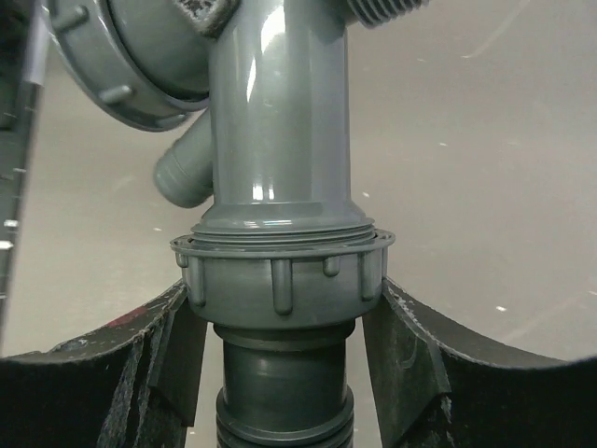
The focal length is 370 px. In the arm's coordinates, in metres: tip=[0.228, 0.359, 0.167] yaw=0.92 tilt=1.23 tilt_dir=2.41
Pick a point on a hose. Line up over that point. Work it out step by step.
Hose: at (284, 378)
Going straight down, the gripper lands at: (289, 276)
Offset right in the image ≈ -0.009 m
Offset up in the image ≈ -0.037 m
Image right, in the arm's axes = (cos(yaw), sin(yaw)) = (cos(0.92), sin(0.92)) = (0.606, 0.796)
Image up, in the arm's axes = (-sin(yaw), cos(yaw)) = (-0.796, 0.606)
Move = offset right × image right + offset up × image up = -0.009 × (0.606, 0.796) + (-0.037) × (-0.796, 0.606) = (0.024, -0.030) m
Target = tip + move = (0.228, 0.359) + (0.024, -0.030) = (0.252, 0.329) m
Distance to move = √(0.024² + (-0.030)²) = 0.038 m
Lined up already (within 0.02 m)? 0.038 ≥ 0.02, so no
